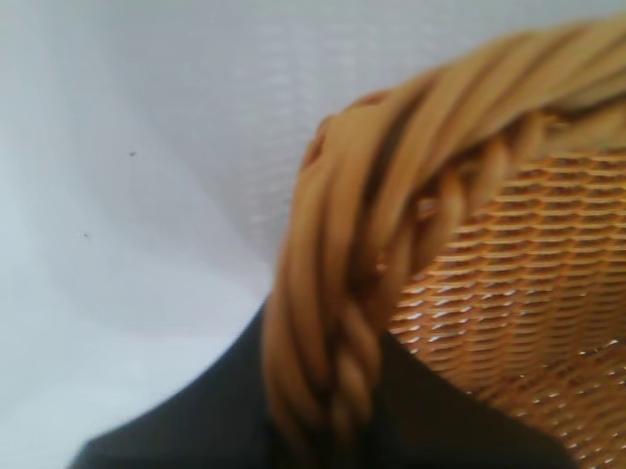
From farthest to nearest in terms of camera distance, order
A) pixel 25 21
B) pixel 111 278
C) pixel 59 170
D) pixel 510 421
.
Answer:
1. pixel 111 278
2. pixel 59 170
3. pixel 25 21
4. pixel 510 421

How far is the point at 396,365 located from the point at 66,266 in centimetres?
16.2

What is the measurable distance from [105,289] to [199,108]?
0.277 feet

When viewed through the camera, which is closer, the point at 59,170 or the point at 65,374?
the point at 59,170

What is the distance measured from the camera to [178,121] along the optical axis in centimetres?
18.9

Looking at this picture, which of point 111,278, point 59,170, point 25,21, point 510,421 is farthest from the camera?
point 111,278

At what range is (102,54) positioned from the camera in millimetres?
175

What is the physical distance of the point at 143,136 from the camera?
0.188 meters

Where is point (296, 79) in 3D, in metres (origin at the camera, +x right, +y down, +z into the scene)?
(-0.009, -0.054, 0.193)

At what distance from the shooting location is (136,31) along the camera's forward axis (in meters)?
0.174

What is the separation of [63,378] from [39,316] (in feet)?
0.107

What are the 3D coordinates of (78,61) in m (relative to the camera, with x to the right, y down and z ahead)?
(-0.082, -0.055, 0.174)

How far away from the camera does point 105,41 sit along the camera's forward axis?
0.173m

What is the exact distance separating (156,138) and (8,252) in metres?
0.072

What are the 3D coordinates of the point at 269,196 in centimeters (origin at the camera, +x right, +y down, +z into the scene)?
(-2.1, -1.0, 20.9)

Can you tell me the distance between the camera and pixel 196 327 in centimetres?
22.5

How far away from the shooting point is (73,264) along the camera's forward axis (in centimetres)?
20.1

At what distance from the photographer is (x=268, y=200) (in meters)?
0.209

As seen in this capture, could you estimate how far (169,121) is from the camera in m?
0.188

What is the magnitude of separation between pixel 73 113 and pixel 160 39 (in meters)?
0.041

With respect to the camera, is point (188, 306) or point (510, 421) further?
point (188, 306)

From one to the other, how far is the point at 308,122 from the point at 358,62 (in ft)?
0.098

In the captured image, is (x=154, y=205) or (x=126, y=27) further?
(x=154, y=205)
